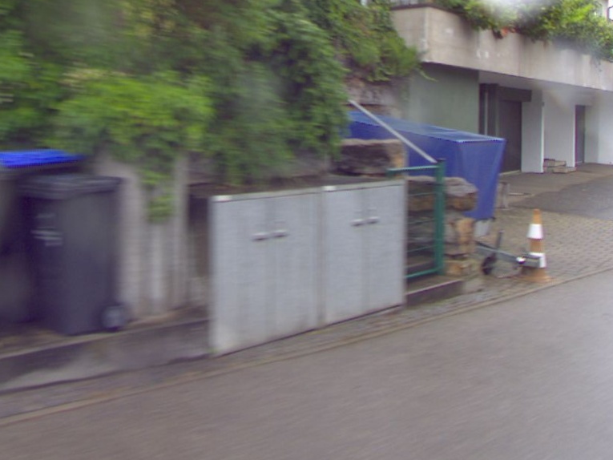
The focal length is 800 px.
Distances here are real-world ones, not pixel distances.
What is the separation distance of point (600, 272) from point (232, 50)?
5632 millimetres

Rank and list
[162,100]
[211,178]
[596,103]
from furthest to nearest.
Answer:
[596,103]
[211,178]
[162,100]

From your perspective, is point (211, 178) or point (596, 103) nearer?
point (211, 178)

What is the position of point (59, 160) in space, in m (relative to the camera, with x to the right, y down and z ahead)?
(-1.57, -0.42, 4.92)

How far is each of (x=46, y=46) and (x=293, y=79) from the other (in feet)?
7.09

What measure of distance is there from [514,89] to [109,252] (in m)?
20.8

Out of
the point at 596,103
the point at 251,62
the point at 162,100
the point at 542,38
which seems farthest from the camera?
the point at 596,103

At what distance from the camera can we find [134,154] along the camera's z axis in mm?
4870

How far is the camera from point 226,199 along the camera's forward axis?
5875 mm

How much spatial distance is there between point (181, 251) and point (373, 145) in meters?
3.65

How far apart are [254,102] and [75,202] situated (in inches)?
84.7

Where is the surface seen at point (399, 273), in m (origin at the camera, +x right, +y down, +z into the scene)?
(0.76, 0.34, 7.05)

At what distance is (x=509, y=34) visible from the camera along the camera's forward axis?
16.0 meters

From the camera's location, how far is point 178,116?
5017mm

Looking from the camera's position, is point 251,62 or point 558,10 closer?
point 251,62

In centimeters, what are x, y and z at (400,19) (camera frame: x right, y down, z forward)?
(150, -329, 1307)

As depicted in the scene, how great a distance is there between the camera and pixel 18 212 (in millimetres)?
4729

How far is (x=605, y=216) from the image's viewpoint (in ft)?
49.6

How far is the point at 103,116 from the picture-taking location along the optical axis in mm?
4791

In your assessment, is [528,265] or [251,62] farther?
[528,265]

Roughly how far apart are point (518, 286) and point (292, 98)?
3.19 metres

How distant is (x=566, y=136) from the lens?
27597 mm

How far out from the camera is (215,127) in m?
6.16
